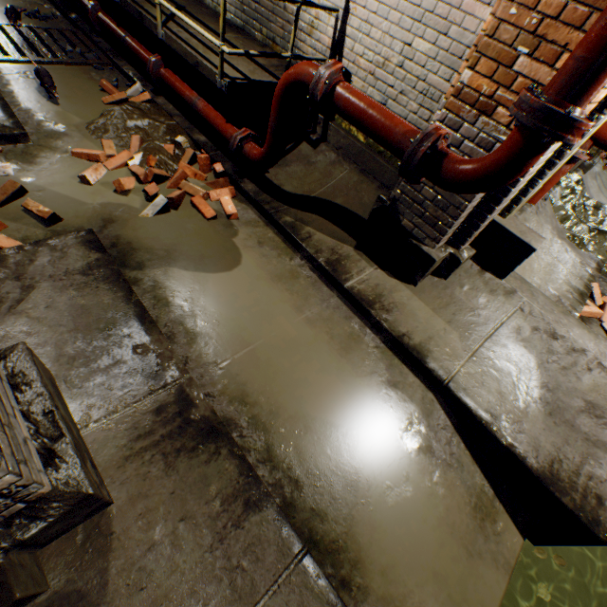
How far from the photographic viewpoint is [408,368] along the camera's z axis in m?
2.79

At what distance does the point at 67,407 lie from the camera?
1.71m

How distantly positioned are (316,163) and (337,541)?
3931mm

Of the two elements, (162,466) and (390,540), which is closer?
(162,466)

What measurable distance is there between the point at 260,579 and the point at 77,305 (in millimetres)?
2069

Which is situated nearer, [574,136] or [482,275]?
[574,136]

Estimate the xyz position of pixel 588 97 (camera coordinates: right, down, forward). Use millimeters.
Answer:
(1372, -993, 1461)

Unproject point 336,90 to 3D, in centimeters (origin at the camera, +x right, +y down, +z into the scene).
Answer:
(25, -165, 235)

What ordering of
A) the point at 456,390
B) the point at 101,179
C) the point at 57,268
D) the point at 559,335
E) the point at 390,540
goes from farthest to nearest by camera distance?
the point at 101,179 → the point at 559,335 → the point at 456,390 → the point at 57,268 → the point at 390,540

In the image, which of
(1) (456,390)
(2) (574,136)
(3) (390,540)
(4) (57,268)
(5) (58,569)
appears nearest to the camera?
(5) (58,569)

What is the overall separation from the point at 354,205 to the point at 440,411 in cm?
245

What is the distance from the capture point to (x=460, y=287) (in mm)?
3209

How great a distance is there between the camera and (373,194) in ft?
12.2

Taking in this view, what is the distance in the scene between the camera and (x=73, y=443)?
53.7 inches

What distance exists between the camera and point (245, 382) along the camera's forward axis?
2.30 meters

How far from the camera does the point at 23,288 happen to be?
2.12 m

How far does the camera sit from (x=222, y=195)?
355 cm

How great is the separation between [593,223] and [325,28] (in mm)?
5147

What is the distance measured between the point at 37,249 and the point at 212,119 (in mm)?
2436

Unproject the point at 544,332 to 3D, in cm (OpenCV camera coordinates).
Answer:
(235, 28, 296)

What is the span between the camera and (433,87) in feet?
10.0

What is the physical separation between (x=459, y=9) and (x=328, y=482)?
13.2 ft

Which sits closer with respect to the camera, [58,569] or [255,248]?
[58,569]
